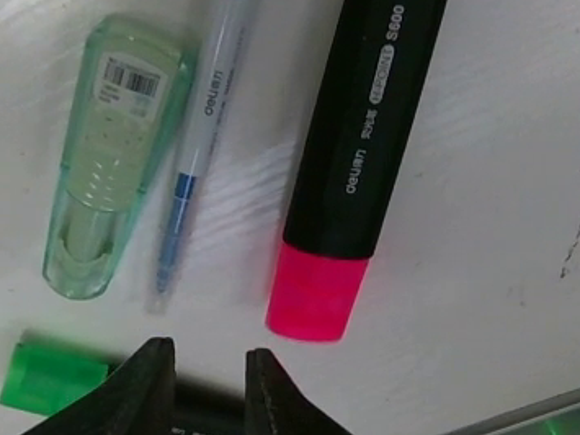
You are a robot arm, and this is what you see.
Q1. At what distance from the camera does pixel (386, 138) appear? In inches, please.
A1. Roughly 6.8 in.

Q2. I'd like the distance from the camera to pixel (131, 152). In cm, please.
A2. I'd estimate 16.9 cm.

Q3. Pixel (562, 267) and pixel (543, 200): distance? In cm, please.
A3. Estimated: 2.7 cm.

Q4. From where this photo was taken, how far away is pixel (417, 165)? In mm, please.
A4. Pixel (417, 165) sits about 192 mm away.

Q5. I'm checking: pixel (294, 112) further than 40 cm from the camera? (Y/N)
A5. N.

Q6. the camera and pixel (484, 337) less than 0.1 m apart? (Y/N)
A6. N.

